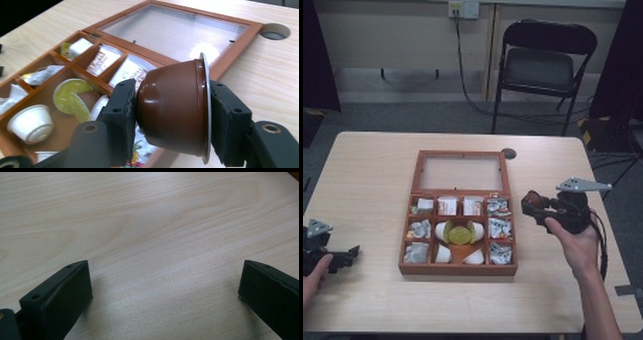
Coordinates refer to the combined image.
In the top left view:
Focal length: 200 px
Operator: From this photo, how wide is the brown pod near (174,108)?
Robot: ~3.1cm.
